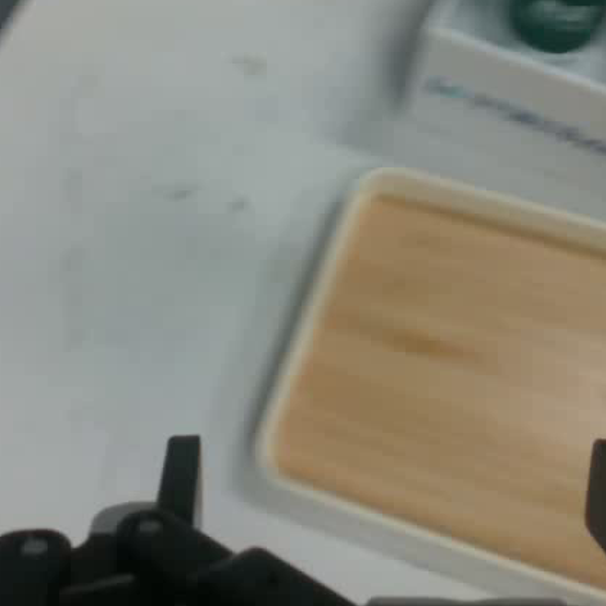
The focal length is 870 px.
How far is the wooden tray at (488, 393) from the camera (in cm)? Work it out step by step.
True size ≈ 18.9 cm
Opposite edges: (455, 540), (570, 215)
Size in pixels = sqrt((570 - 455)^2 + (540 - 215)^2) = 345 px
Depth = focal length * true size / size in pixels = 870 * 18.9 / 345 = 47.7 cm
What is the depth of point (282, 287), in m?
0.478
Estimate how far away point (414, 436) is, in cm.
44.2
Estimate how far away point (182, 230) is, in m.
0.494
